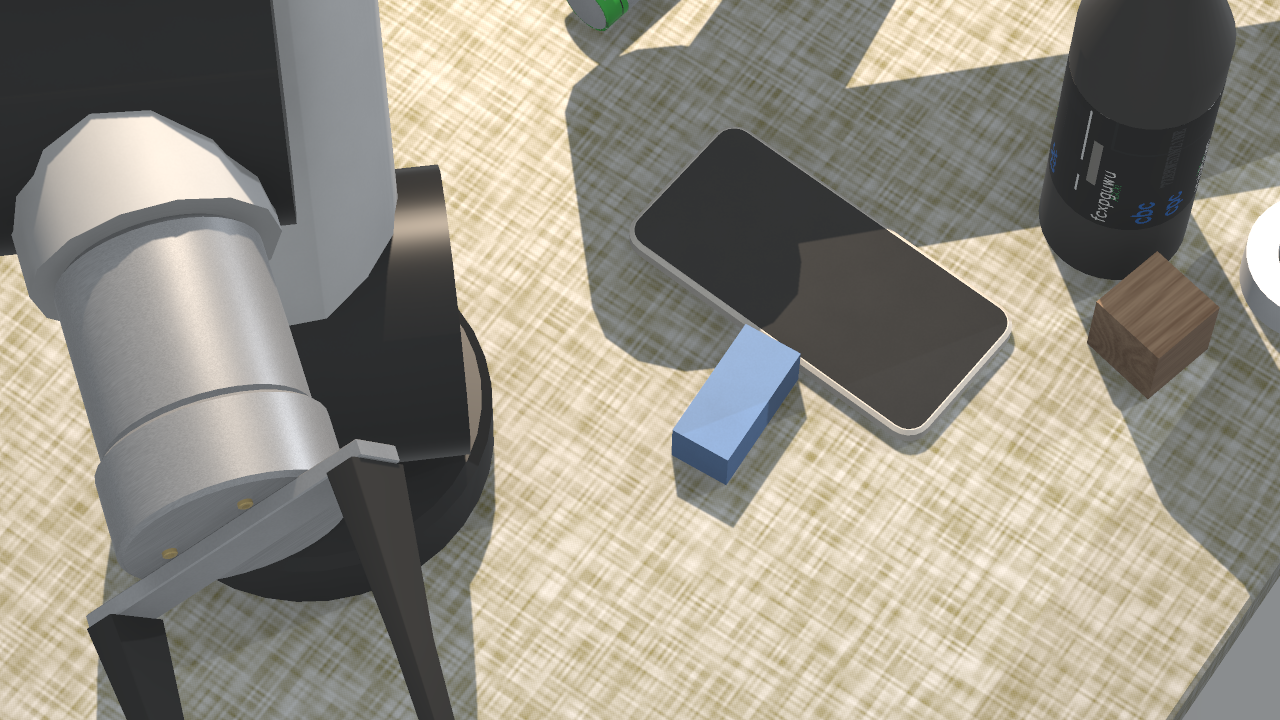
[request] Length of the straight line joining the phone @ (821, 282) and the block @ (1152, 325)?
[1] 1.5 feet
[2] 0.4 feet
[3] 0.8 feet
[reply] [2]
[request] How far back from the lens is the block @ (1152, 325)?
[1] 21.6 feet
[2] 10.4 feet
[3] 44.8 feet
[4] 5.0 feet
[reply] [4]
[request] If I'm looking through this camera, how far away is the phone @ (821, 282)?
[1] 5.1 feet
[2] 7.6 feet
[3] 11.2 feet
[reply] [1]
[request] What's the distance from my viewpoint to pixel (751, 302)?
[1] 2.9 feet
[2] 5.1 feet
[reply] [2]
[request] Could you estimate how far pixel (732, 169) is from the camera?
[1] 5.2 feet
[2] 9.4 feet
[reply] [1]
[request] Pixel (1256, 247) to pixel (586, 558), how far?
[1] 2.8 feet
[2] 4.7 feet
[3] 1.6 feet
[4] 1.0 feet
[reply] [4]
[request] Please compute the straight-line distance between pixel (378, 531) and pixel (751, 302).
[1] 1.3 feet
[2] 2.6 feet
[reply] [1]
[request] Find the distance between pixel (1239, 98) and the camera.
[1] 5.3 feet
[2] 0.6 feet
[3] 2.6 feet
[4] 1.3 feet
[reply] [1]
